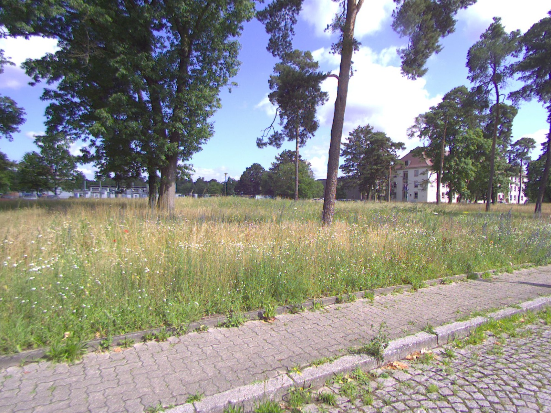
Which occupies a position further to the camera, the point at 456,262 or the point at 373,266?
the point at 456,262

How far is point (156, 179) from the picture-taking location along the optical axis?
2959 centimetres

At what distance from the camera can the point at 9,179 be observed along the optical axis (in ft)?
218

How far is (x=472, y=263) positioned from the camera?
7.03 meters

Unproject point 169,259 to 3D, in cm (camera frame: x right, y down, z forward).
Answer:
(-159, 76, 501)

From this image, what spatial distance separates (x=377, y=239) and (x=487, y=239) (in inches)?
135

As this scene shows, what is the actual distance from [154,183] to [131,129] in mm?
8355

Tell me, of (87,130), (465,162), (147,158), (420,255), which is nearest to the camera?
(420,255)

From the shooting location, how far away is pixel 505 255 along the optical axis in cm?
776

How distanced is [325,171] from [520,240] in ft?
28.0

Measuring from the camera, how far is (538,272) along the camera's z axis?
6977 millimetres

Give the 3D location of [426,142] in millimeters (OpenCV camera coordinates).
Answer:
(27870, -11361, 63590)

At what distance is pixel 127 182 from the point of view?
31622 mm

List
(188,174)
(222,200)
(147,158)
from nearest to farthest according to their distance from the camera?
(147,158) < (188,174) < (222,200)

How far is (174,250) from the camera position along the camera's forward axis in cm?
465

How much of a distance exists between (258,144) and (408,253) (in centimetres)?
998

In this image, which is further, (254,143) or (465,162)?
(465,162)

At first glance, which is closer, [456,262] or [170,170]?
[456,262]

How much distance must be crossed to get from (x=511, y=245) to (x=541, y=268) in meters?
1.18

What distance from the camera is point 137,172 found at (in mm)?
24991

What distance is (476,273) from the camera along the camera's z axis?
6715 millimetres

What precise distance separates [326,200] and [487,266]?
358 inches

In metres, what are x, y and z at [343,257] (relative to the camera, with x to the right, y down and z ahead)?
(1.17, 0.85, 5.87)
